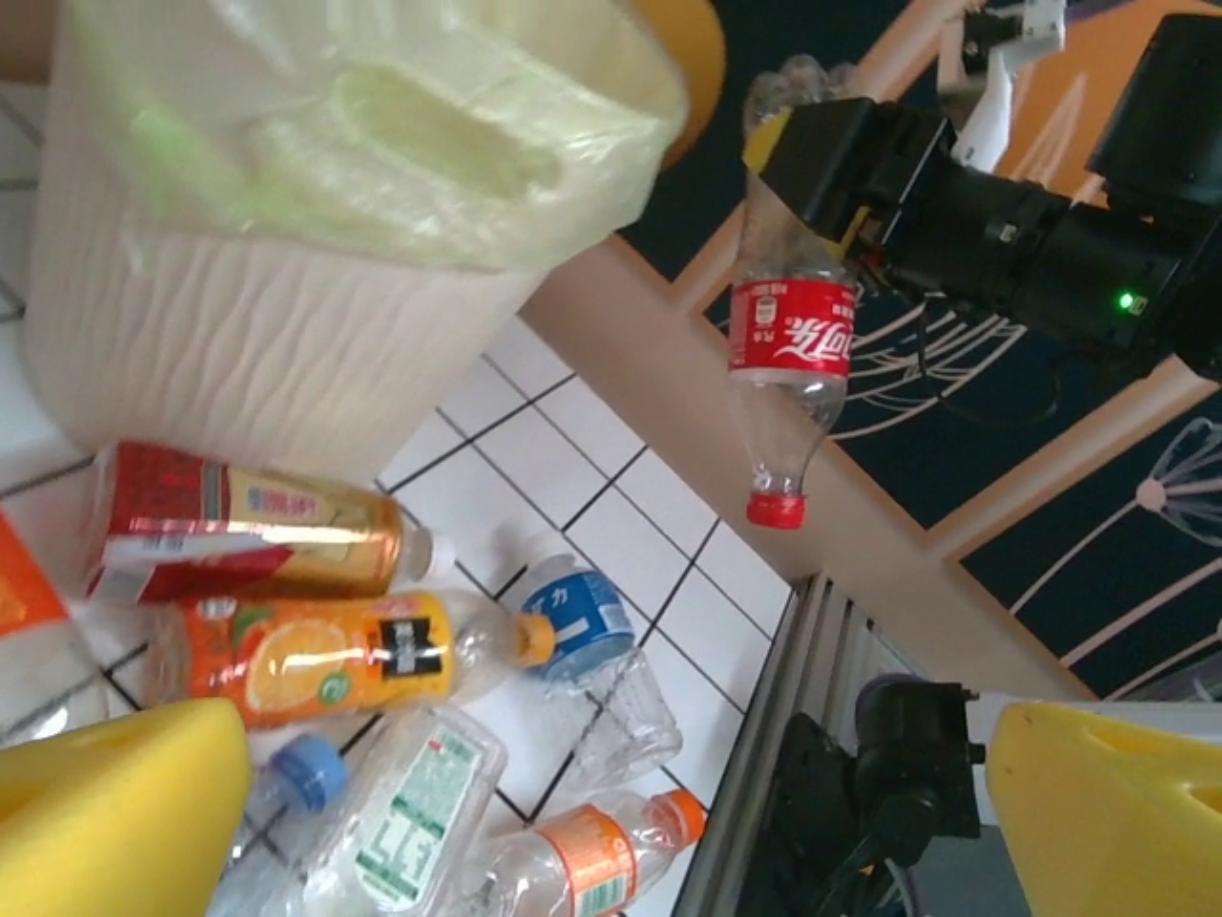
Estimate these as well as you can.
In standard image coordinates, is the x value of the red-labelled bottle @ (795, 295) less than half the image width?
no
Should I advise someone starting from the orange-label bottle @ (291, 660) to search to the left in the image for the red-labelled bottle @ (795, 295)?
no
